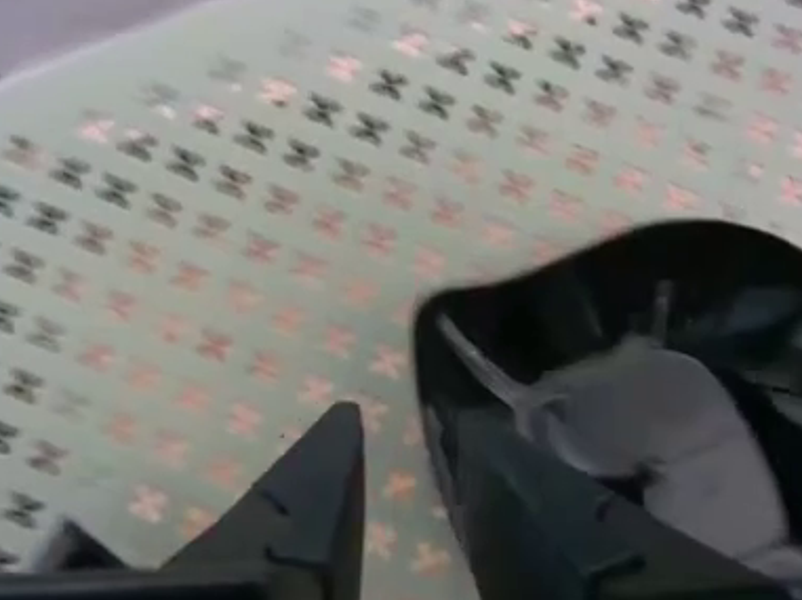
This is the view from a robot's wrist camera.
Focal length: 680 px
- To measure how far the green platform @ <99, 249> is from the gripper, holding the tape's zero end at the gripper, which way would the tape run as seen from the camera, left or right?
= left
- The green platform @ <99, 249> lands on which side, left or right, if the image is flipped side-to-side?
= right
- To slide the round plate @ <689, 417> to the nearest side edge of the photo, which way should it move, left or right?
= right
